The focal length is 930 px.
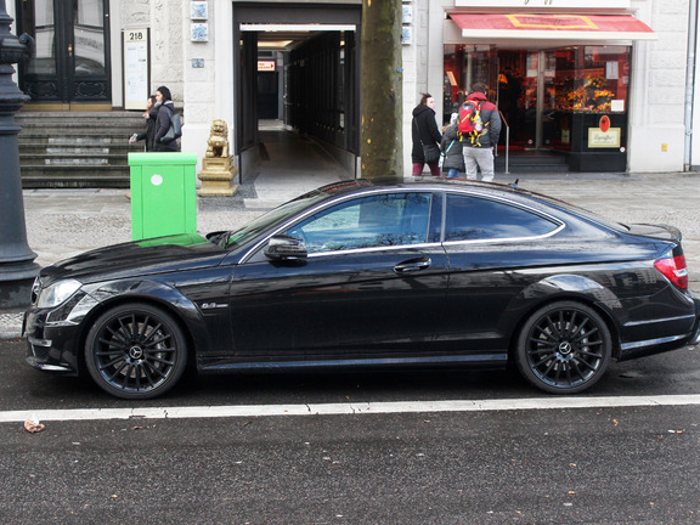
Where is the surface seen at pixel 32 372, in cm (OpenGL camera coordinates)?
(-233, -81, -685)

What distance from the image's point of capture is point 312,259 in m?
6.12

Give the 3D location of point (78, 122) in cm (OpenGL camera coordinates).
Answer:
(-551, 285, -1892)

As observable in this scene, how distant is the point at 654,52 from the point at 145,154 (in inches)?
564

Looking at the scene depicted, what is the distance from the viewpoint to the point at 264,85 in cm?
4695

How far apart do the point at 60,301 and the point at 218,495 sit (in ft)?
6.97

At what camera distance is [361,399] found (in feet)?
20.5

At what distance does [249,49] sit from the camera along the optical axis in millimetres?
20900

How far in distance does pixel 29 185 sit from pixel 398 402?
13.1 metres

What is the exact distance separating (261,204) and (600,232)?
31.0ft

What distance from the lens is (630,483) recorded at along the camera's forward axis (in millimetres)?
4801

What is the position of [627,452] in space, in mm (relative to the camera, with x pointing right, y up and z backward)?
(1574, -1078, -5249)

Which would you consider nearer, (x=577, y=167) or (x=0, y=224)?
(x=0, y=224)

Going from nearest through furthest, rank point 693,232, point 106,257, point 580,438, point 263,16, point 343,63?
point 580,438, point 106,257, point 693,232, point 263,16, point 343,63

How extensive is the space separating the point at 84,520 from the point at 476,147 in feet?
31.9

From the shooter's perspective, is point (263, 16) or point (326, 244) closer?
point (326, 244)

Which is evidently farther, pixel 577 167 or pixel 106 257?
pixel 577 167

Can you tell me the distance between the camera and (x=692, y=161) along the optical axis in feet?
68.8

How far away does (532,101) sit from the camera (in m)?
21.8

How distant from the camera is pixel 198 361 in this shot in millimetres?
6097

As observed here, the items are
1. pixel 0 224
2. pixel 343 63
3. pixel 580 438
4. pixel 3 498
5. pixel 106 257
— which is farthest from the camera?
pixel 343 63

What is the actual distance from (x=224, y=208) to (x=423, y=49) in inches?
278

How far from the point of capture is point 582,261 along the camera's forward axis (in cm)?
624
